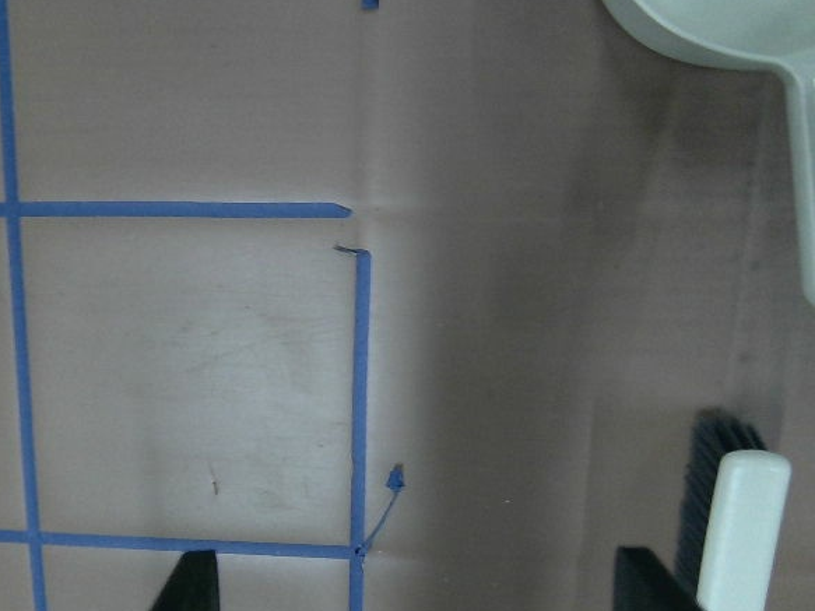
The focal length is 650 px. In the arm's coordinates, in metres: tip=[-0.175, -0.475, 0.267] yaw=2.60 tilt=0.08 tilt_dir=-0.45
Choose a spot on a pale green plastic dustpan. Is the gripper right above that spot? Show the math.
Pale green plastic dustpan: pixel (723, 30)
Going straight down, the gripper lands at: (426, 366)
Error right in the picture: about 0.177 m
Error up in the picture: about 0.202 m
Picture right, in the arm's axes = (cos(yaw), sin(yaw)) = (cos(2.60), sin(2.60)) = (-0.857, 0.516)
Picture up, in the arm's axes = (-sin(yaw), cos(yaw)) = (-0.516, -0.857)
Move = error right * picture right + error up * picture up = 0.177 * (-0.857, 0.516) + 0.202 * (-0.516, -0.857) = (-0.256, -0.082) m
Target = tip + move = (-0.175, -0.475) + (-0.256, -0.082) = (-0.431, -0.557) m
Distance to move = sqrt((-0.256)^2 + (-0.082)^2) = 0.269 m
Lined up (within 0.02 m)? 0.269 >= 0.02, so no
